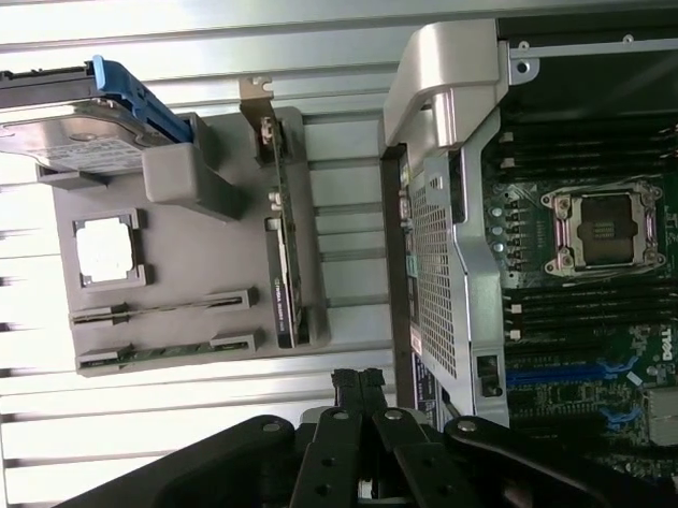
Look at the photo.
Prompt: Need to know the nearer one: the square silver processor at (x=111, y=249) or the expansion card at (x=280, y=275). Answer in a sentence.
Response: Depth-wise, of the square silver processor at (x=111, y=249) and the expansion card at (x=280, y=275), the nearer is the expansion card.

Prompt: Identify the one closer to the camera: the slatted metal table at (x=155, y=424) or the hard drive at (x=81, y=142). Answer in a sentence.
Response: Between the hard drive at (x=81, y=142) and the slatted metal table at (x=155, y=424), the nearer to the camera turns out to be the hard drive.

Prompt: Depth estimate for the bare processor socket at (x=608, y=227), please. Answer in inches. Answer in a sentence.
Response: Seen from the camera, the bare processor socket at (x=608, y=227) lies at a depth of 13.7 inches.

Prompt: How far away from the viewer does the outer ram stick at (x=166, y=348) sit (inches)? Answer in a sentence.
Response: Seen from the camera, the outer ram stick at (x=166, y=348) lies at a depth of 13.8 inches.

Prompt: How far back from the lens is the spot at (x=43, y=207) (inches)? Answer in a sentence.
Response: The camera depth at the spot at (x=43, y=207) is 14.2 inches.

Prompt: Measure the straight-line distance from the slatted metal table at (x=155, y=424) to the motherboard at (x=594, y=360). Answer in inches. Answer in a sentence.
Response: The estimated distance from the motherboard at (x=594, y=360) to the slatted metal table at (x=155, y=424) is 14.9 inches.

